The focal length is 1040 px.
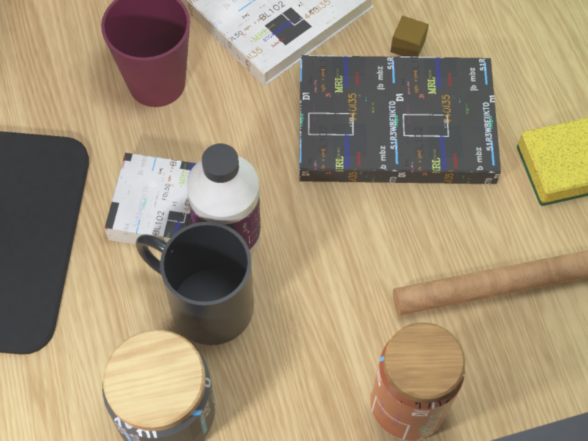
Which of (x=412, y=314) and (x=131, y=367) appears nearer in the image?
(x=131, y=367)

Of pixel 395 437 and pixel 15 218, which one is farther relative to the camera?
pixel 15 218

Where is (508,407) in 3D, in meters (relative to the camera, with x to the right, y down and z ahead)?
(0.185, 0.162, 0.899)

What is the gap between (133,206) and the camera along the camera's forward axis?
951 mm

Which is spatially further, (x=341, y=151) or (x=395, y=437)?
(x=341, y=151)

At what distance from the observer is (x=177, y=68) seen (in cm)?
98.0

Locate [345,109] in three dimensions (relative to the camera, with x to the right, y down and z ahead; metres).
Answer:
(0.049, -0.108, 1.004)

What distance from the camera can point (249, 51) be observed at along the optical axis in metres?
1.035

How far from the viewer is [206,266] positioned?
94.3 cm

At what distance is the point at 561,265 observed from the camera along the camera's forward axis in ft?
3.057

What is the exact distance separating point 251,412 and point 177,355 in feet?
0.366

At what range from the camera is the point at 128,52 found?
40.20 inches

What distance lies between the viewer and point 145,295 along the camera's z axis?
3.089ft

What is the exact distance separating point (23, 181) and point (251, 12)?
0.285 metres

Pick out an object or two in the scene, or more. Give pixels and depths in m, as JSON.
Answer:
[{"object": "box", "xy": [149, 198], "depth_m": 0.955}, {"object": "cup", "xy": [149, 39], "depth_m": 1.026}]

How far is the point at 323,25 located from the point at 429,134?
16.3 cm

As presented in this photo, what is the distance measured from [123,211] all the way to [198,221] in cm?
9.0

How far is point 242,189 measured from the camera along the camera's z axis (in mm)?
864
